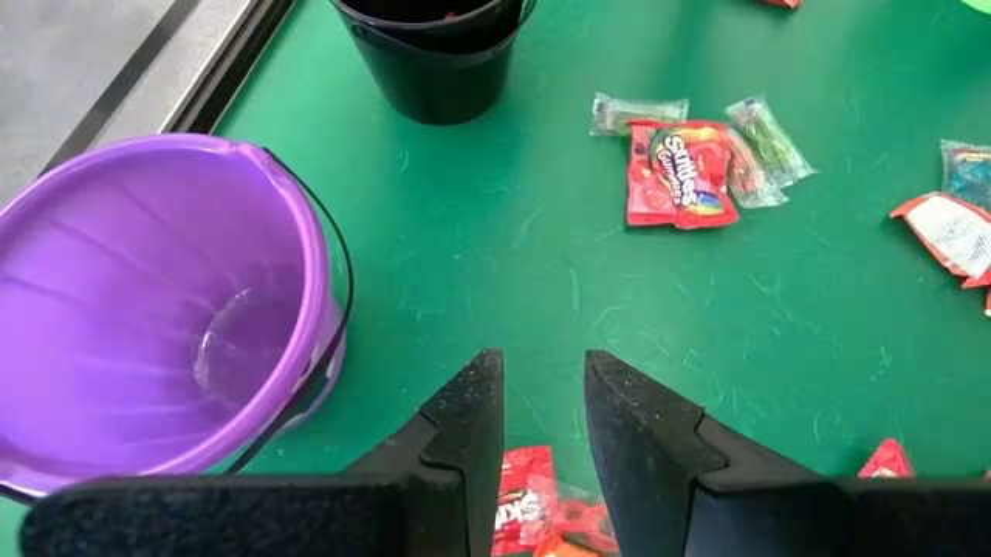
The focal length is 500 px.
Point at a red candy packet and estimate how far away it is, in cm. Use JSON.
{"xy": [678, 152], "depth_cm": 37.1}
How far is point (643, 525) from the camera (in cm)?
7.4
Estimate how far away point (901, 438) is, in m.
0.317
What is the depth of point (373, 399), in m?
0.333
